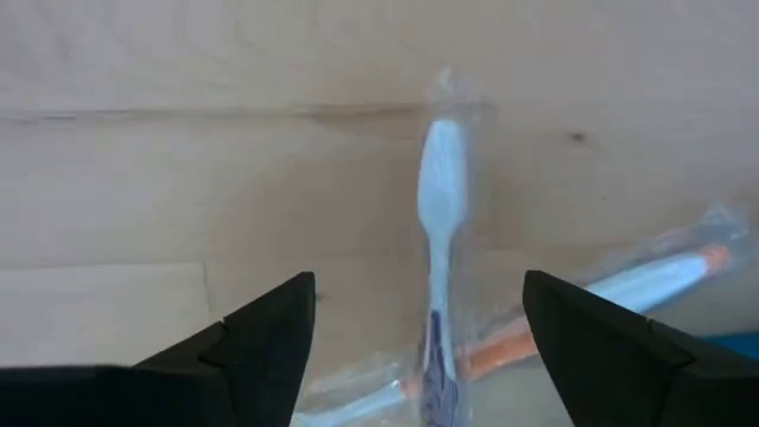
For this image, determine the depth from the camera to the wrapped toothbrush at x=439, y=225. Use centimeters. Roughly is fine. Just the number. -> 12
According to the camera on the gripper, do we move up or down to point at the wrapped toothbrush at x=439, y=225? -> up
